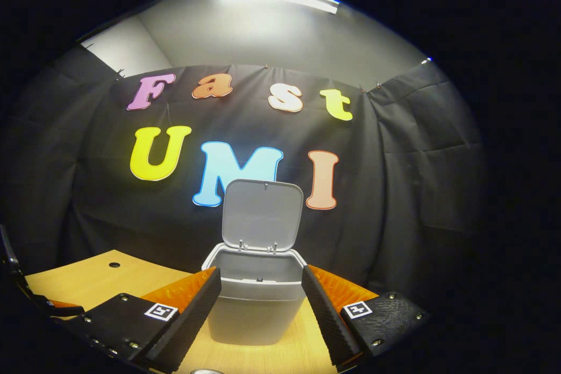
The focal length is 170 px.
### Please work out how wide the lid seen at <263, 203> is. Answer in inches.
7.6

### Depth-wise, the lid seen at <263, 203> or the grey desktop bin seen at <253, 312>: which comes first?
grey desktop bin

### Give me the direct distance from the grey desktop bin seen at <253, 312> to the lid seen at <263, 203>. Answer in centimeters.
27.6

